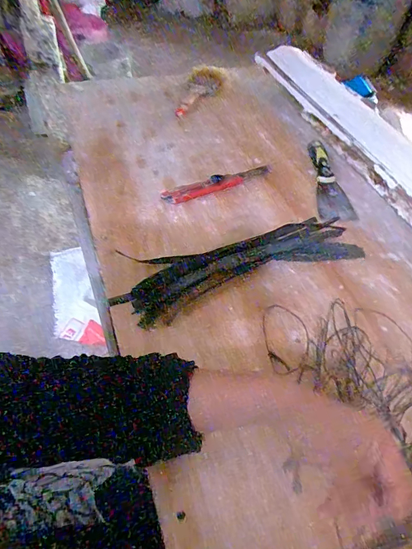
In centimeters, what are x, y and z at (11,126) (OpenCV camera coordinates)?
(-101.4, -77.1, 203.5)

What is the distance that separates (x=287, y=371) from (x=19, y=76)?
212.9cm

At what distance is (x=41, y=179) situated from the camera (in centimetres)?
187.2

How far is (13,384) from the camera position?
0.379 metres

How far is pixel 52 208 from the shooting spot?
178.6 centimetres

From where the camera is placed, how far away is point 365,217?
63.7cm

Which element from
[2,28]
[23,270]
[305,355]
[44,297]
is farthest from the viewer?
[2,28]

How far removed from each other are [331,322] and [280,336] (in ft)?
0.223

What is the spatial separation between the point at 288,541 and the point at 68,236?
152.6 cm

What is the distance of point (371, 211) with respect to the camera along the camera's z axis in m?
0.648

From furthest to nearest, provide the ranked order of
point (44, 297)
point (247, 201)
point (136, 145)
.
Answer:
point (44, 297), point (136, 145), point (247, 201)

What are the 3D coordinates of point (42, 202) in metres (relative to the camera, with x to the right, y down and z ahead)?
(-0.753, -0.333, 1.802)

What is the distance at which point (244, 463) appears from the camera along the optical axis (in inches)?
14.62

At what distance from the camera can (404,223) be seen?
61.9cm

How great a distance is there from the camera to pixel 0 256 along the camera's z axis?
1584 millimetres

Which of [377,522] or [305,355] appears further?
[305,355]

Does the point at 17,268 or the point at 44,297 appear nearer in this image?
the point at 44,297

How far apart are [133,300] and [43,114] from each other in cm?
188.3

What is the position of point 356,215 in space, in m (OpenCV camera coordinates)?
(0.237, -0.092, 0.621)

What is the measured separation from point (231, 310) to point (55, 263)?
121.3cm

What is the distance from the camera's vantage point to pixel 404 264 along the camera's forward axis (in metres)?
0.563

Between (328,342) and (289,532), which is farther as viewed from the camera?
(328,342)

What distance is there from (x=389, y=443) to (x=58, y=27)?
6.102ft
